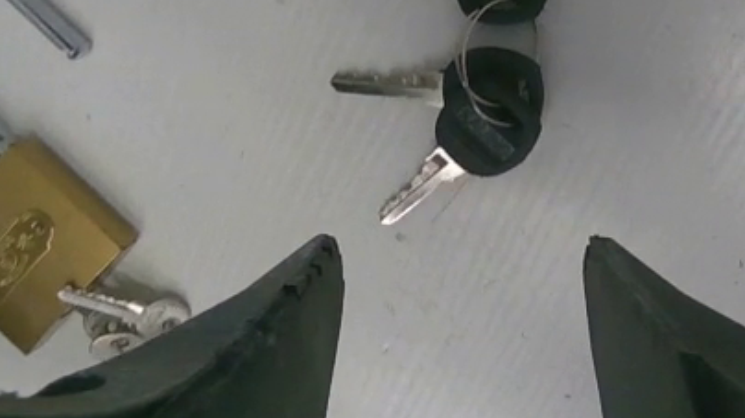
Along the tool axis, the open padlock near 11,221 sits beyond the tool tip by 5.6 centimeters.
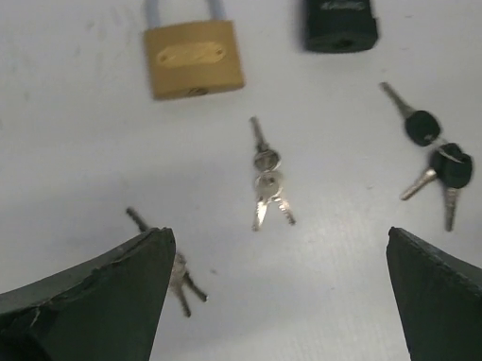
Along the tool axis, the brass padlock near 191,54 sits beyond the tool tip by 16.4 centimeters.
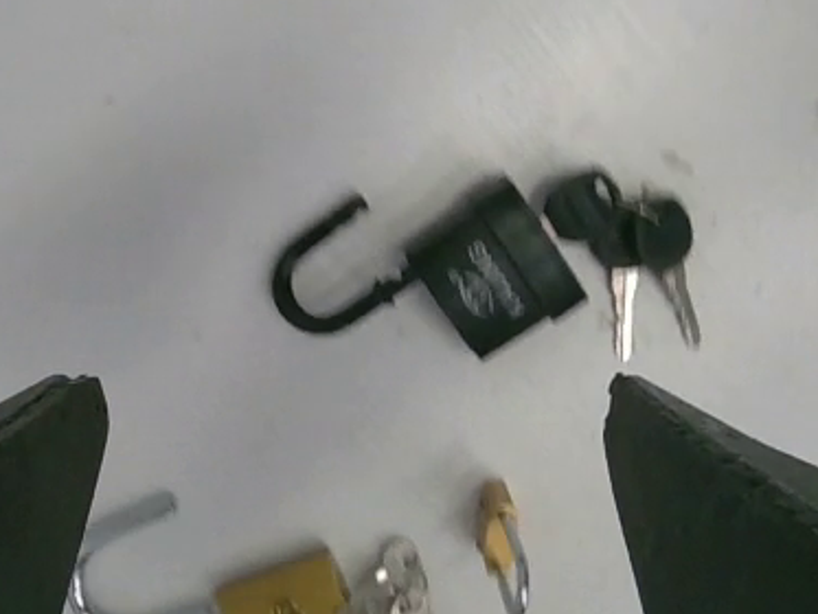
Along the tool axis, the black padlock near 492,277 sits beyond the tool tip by 12.3 centimeters.
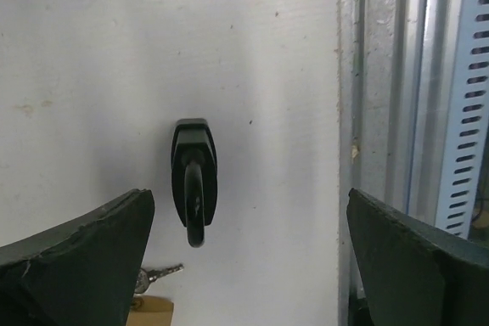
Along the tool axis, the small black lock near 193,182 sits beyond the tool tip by 0.9 centimeters.
